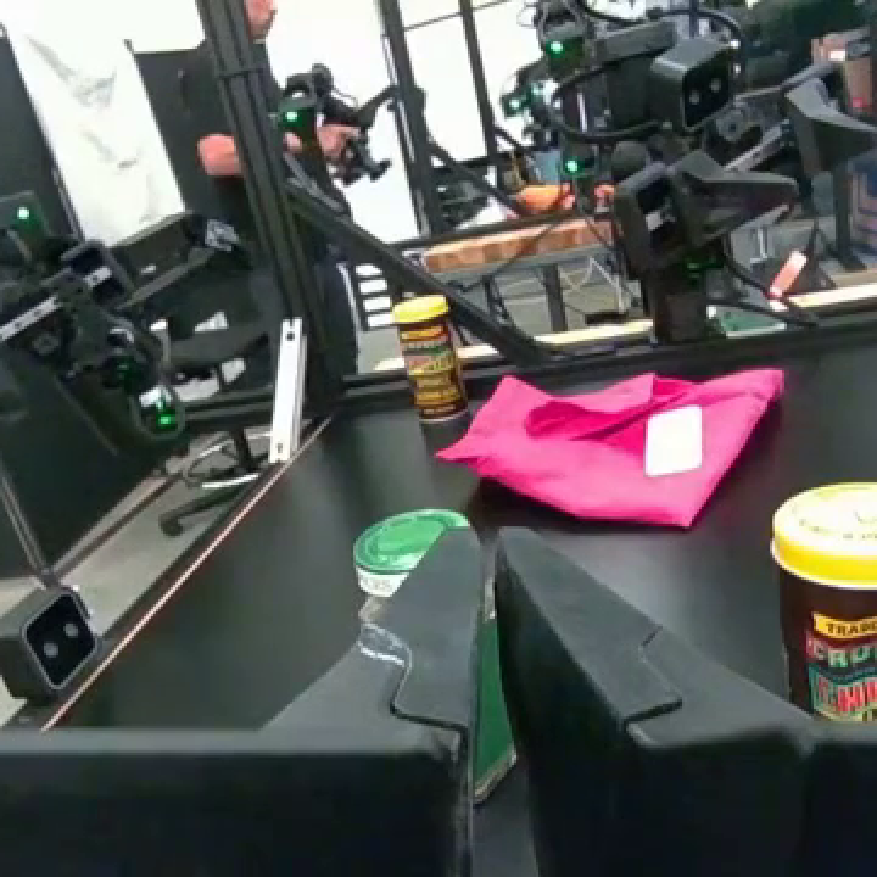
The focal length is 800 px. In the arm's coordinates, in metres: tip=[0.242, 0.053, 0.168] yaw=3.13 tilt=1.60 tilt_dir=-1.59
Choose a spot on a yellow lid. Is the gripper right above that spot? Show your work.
Yellow lid: at (863, 534)
Spot straight below the gripper: below the image
Gap right in the image ≈ 0.102 m
Gap up in the image ≈ 0.106 m
Image right, in the arm's axes = (cos(yaw), sin(yaw)) = (cos(3.13), sin(3.13)) = (-1.000, 0.012)
Image up, in the arm's axes = (-sin(yaw), cos(yaw)) = (-0.012, -1.000)
Move = gap right × image right + gap up × image up = 0.102 × (-1.000, 0.012) + 0.106 × (-0.012, -1.000) = (-0.103, -0.105) m
New position = tip + move = (0.242, 0.053) + (-0.103, -0.105) = (0.139, -0.052) m
Distance to move = √((-0.103)² + (-0.105)²) = 0.147 m
Lined up (within 0.02 m)? 0.147 ≥ 0.02, so no
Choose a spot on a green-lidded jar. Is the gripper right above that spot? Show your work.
Green-lidded jar: at (398, 539)
Spot straight below the gripper: below the image
Gap right in the image ≈ -0.037 m
Gap up in the image ≈ 0.161 m
Image right, in the arm's axes = (cos(yaw), sin(yaw)) = (cos(3.13), sin(3.13)) = (-1.000, 0.012)
Image up, in the arm's axes = (-sin(yaw), cos(yaw)) = (-0.012, -1.000)
Move = gap right × image right + gap up × image up = -0.037 × (-1.000, 0.012) + 0.161 × (-0.012, -1.000) = (0.035, -0.161) m
New position = tip + move = (0.242, 0.053) + (0.035, -0.161) = (0.277, -0.108) m
Distance to move = √(0.035² + (-0.161)²) = 0.165 m
Lined up (within 0.02 m)? 0.165 ≥ 0.02, so no
